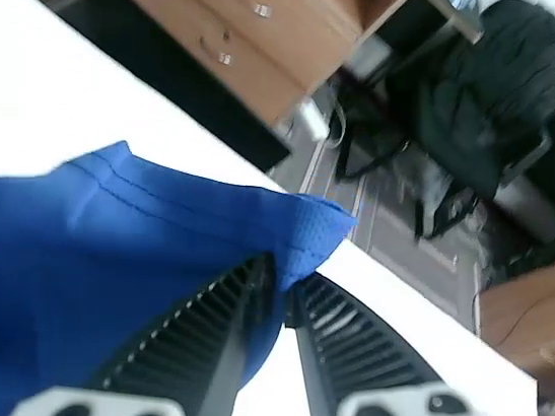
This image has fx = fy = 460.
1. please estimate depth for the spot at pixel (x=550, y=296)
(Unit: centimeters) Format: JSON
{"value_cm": 174.8}
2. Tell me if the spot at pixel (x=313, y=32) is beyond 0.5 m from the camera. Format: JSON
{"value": true}
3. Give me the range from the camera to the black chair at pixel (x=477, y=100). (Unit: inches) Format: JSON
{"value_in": 72.9}
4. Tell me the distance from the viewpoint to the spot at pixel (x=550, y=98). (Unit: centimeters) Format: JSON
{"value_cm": 183.8}
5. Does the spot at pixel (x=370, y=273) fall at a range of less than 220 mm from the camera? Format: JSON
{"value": false}
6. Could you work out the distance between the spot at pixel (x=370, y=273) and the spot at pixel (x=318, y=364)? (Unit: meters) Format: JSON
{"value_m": 0.402}
